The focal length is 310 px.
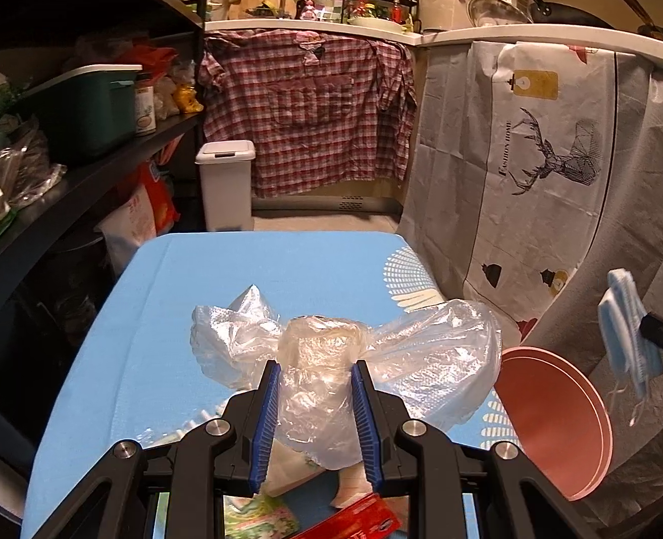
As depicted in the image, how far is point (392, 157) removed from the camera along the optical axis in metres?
1.22

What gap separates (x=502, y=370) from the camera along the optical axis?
39.6 cm

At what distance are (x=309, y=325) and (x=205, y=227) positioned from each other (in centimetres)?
102.0

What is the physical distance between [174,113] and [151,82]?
41.2 cm

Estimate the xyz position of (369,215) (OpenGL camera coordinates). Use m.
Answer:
(0.177, 0.247, -1.412)

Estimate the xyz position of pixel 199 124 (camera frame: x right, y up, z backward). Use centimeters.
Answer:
(-48.3, 55.2, -100.0)

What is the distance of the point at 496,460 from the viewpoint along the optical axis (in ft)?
0.19

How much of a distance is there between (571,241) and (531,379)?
0.877ft

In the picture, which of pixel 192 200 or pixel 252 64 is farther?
pixel 192 200

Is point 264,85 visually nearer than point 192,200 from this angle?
Yes

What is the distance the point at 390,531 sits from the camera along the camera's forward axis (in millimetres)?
146

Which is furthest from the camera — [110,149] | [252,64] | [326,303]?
[252,64]

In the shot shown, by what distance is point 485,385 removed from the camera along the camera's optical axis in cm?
12.2

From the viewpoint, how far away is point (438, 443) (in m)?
0.07

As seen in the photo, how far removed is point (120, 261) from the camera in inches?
20.73

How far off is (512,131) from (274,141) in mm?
844

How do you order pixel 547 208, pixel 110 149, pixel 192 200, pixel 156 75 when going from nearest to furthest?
1. pixel 110 149
2. pixel 547 208
3. pixel 156 75
4. pixel 192 200

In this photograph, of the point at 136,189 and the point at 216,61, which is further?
the point at 216,61

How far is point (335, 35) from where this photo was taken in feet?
3.01

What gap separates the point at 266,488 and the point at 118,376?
194mm

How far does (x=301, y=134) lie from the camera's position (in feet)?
3.62

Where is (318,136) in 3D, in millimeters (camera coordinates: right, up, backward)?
(-46, 514, -1121)

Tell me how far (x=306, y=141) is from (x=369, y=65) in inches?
15.61
